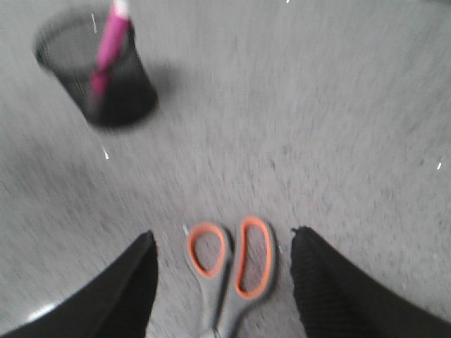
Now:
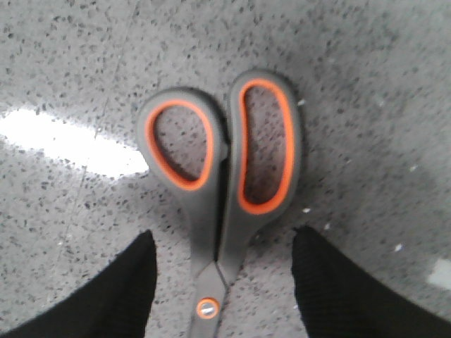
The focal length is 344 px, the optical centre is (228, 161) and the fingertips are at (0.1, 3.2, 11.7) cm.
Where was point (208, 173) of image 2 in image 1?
[218, 266]
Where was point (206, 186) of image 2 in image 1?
[216, 276]
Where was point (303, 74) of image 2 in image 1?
[279, 221]
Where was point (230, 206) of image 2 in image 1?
[229, 291]
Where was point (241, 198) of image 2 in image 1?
[237, 286]
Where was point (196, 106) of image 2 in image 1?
[217, 228]
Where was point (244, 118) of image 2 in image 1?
[244, 241]
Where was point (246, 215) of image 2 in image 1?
[239, 298]
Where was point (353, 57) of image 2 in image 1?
[307, 216]
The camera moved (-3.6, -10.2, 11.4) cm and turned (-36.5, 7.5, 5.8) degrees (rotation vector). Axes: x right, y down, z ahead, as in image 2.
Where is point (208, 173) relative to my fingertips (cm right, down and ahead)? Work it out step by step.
Match in image 1: (218, 266)
Lens distortion: small
Corrected for the turn = (218, 266) rotated by (36.5, -7.5, -5.8) degrees = (170, 42)
Shift in y = 42 - 173 = -131 px
Pixels from centre = 42 - 161 = -119 px
Depth = (focal length * move down - pixels from centre * move ahead) / shift = (344 * (-10.2) - (-119) * 11.4) / (-131) = (-3508.8 - (-1356.6)) / (-131) = -2152.2 / (-131) = 16.4 cm
Right of the camera = (x - centre x) * depth / focal length = (208 - 228) * 16.4 / 344 = -1.0 cm
Down from the camera = (y - centre y) * depth / focal length = (173 - 161) * 16.4 / 344 = 0.6 cm
From the fingertips = (right, down, depth) - fingertips = (-1.0, 0.6, 16.4) - (0.1, 3.2, 11.7) = (-1.1, -2.6, 4.7) cm
Is that point where the fingertips would close? no
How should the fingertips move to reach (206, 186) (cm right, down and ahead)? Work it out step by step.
Match in image 1: (216, 276)
Lens distortion: small
Corrected for the turn = (216, 276) rotated by (36.5, -7.5, -5.8) degrees = (169, 52)
Shift in y = 52 - 186 = -134 px
Pixels from centre = 52 - 161 = -109 px
Depth = (focal length * move down - pixels from centre * move ahead) / shift = (344 * (-10.2) - (-109) * 11.4) / (-134) = (-3508.8 - (-1242.6)) / (-134) = -2266.2 / (-134) = 16.9 cm
Right of the camera = (x - centre x) * depth / focal length = (206 - 228) * 16.9 / 344 = -1.1 cm
Down from the camera = (y - centre y) * depth / focal length = (186 - 161) * 16.9 / 344 = 1.2 cm
From the fingertips = (right, down, depth) - fingertips = (-1.1, 1.2, 16.9) - (0.1, 3.2, 11.7) = (-1.2, -2.0, 5.2) cm
Is that point where the fingertips would close? no
